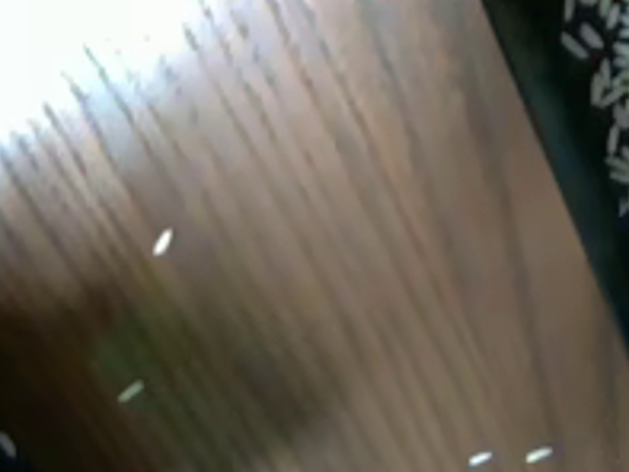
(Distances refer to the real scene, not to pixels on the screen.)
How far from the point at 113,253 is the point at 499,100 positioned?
8.7 cm

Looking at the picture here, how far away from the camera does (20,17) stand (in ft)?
0.681

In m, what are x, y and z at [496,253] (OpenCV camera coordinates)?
(0.040, 0.004, 0.224)

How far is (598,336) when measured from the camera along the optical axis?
0.761 ft

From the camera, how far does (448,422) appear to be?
247 mm

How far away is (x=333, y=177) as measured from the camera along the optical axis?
0.218 meters

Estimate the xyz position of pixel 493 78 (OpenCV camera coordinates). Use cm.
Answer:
(3.6, -3.1, 20.5)

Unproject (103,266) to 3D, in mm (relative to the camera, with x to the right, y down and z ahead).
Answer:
(-42, 7, 232)

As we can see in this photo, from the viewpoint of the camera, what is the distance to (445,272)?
22.7cm

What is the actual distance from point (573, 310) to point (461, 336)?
0.026 metres

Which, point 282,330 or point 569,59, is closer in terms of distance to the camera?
point 569,59

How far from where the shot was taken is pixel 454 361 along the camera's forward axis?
0.781ft

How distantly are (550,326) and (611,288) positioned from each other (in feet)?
0.103

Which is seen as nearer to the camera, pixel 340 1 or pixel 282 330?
pixel 340 1

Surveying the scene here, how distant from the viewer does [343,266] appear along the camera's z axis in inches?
8.96

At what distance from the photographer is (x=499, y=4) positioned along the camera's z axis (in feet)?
0.602

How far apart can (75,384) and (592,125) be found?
0.128 meters

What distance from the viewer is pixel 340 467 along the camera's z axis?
0.255 meters

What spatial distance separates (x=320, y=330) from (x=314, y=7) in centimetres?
7.3

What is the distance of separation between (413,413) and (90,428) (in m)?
0.074
